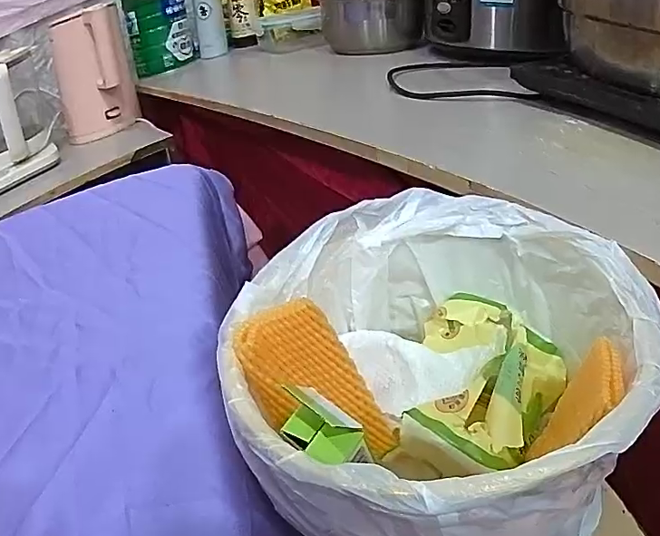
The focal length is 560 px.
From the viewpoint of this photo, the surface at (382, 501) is 0.21 metres away.
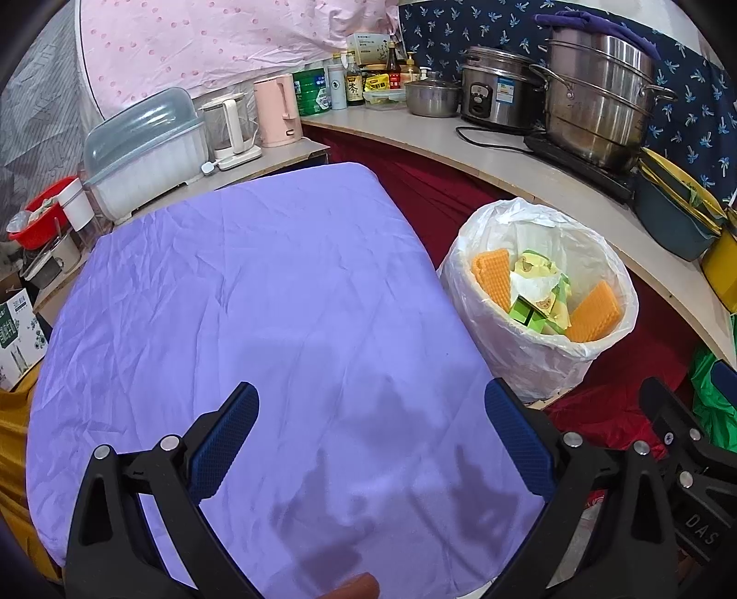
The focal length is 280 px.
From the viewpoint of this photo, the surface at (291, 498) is 0.17 metres away.
